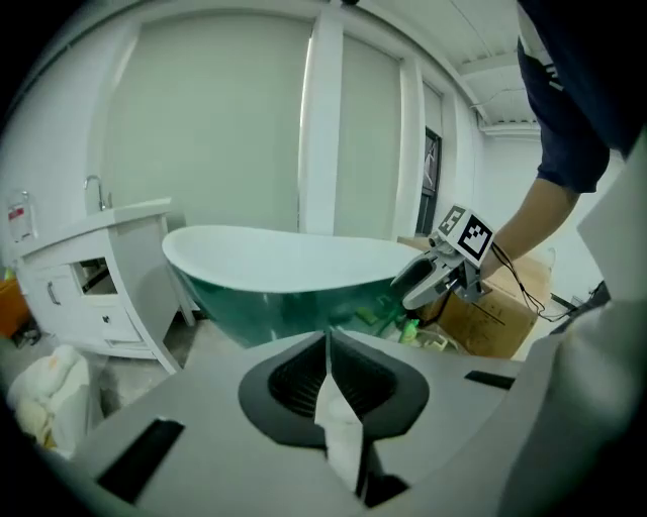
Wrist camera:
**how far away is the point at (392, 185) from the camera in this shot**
About 129.4 centimetres.

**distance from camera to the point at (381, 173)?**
About 120.6 centimetres.

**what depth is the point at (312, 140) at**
About 79.4 centimetres.

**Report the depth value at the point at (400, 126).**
About 109.9 centimetres.

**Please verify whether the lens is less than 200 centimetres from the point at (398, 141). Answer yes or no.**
Yes.

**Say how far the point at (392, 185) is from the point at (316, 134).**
About 85.9 centimetres.

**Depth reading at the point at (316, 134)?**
About 78.8 centimetres.

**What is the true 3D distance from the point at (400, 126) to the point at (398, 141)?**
About 17.0 centimetres.

